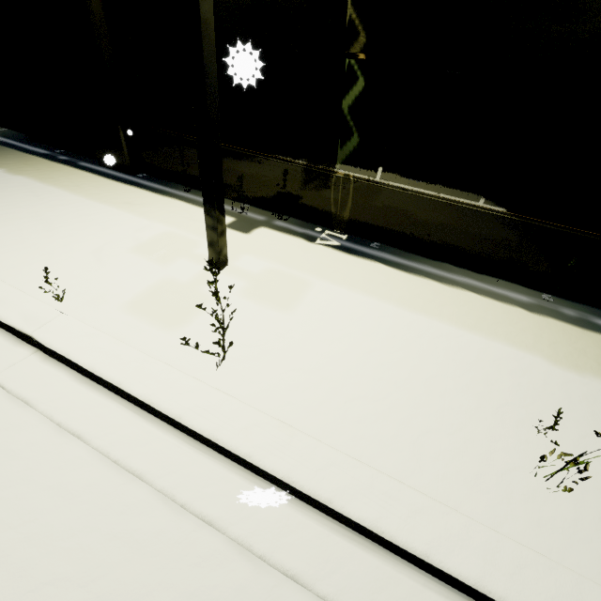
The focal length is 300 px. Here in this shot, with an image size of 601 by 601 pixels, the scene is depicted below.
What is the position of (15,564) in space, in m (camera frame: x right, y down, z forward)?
(-1.75, 1.62, 1.85)

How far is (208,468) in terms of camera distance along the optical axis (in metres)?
2.29

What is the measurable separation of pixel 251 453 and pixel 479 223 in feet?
13.8

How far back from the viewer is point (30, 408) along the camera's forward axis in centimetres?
258

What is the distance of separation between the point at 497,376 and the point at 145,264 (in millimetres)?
4295

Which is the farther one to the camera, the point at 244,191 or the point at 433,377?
the point at 244,191

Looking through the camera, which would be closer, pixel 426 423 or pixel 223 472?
pixel 223 472

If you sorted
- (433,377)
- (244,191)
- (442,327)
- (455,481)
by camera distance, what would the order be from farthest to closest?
1. (244,191)
2. (442,327)
3. (433,377)
4. (455,481)

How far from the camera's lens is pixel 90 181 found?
19.2ft

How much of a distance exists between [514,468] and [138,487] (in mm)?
2860

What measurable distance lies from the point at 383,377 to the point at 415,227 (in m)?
2.76

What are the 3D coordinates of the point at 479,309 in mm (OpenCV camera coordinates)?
(2329, 116, 3912)

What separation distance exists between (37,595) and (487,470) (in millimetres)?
3063

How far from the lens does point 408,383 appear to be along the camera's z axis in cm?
287

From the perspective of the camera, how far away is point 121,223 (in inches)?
185

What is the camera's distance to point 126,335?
9.76ft

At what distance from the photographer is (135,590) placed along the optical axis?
5.94ft

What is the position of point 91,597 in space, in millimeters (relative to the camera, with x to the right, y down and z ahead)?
(-1233, 1754, 1773)

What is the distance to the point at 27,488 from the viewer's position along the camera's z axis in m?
2.14

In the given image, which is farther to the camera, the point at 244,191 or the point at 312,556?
the point at 244,191

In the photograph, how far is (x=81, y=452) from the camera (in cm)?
236

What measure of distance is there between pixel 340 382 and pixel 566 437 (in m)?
1.99

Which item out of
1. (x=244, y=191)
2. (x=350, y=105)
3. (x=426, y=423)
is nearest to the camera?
(x=426, y=423)
